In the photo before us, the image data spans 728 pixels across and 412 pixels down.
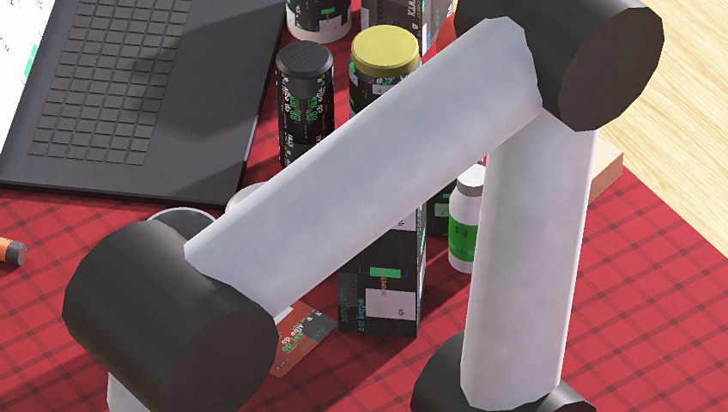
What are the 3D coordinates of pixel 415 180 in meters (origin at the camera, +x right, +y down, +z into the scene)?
(0.037, -0.018, 2.087)

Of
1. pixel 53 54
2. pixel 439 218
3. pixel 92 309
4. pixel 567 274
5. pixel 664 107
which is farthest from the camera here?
pixel 664 107

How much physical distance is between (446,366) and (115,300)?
0.433 metres

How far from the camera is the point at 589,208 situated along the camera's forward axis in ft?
8.978

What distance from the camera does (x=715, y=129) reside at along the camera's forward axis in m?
3.970

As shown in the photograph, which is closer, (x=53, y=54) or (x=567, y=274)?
(x=567, y=274)

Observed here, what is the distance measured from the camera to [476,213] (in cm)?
262.4

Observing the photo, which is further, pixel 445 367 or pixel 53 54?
pixel 53 54

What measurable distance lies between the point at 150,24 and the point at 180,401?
0.946 m

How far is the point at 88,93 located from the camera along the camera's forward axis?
9.323ft

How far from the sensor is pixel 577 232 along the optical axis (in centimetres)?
225.2

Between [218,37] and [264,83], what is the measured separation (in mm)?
85

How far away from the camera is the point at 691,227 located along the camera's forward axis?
106.93 inches

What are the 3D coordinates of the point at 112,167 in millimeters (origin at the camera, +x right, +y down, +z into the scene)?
(-238, -36, 2765)

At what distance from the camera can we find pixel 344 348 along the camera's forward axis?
260.9 centimetres

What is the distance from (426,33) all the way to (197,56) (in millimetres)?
228

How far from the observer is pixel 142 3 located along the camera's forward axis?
2938mm
